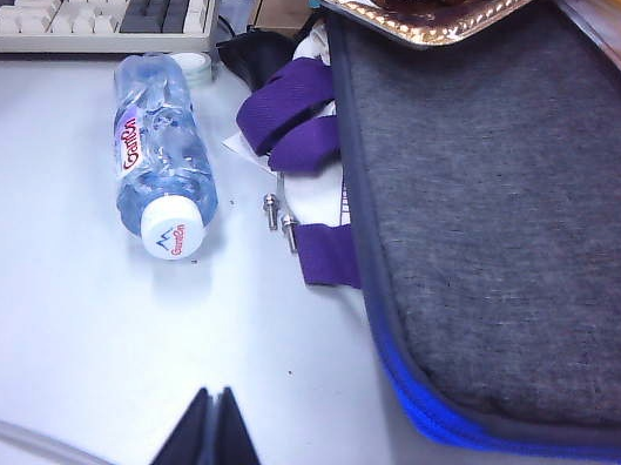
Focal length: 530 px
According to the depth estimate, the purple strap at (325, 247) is 11.0 inches from the camera.
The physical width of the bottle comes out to 1.9 inches.
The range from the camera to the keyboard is 20.5 inches.
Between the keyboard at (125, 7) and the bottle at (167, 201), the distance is 12.7 inches.
